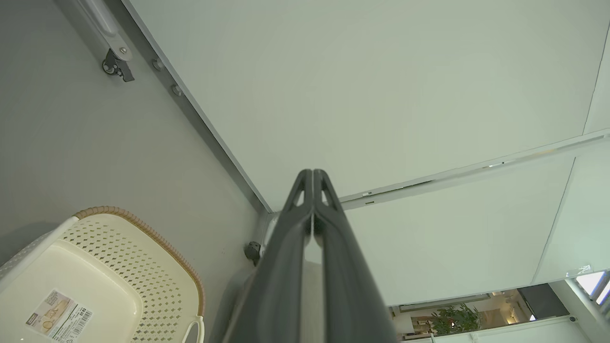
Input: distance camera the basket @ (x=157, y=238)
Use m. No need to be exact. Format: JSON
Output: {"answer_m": 0.39}
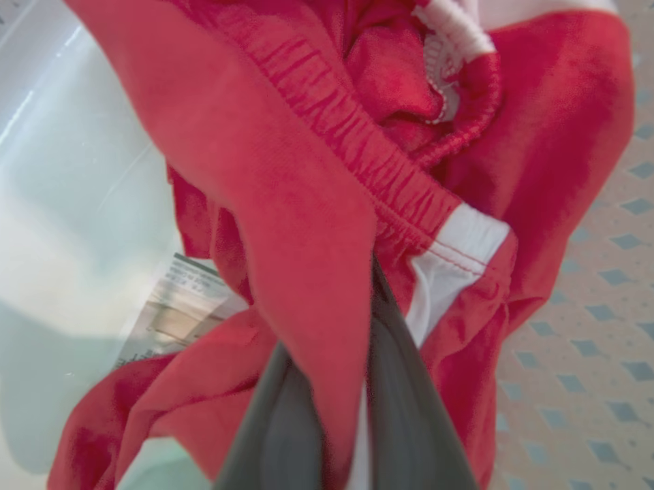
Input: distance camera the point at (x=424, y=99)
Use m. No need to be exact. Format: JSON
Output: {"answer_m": 0.10}
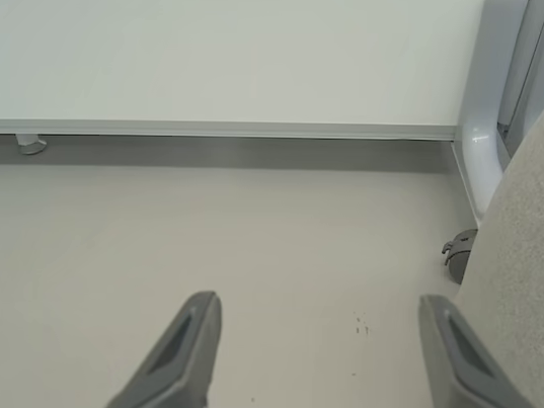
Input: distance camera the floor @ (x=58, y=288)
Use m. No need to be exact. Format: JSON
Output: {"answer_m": 0.53}
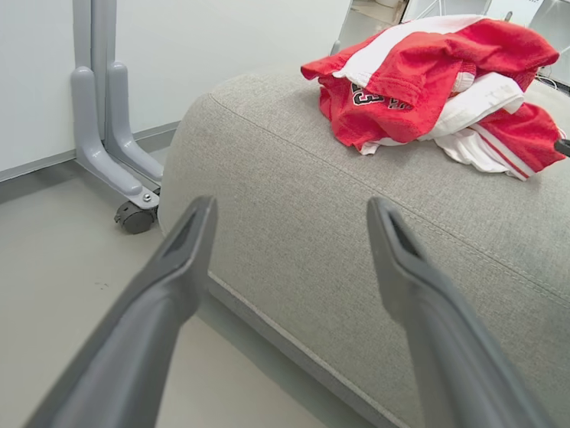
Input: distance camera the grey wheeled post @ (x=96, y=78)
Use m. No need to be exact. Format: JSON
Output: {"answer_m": 0.64}
